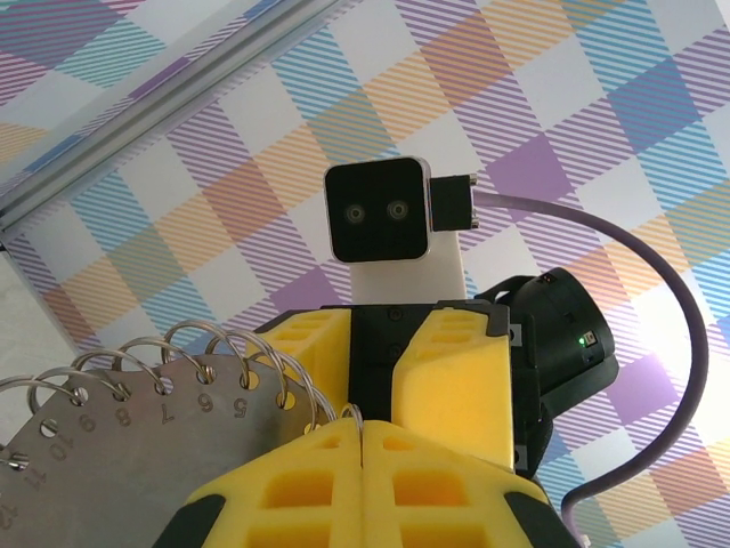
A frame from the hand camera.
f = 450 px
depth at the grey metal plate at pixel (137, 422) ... 109 mm
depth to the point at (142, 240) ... 647 mm
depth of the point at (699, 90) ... 562 mm
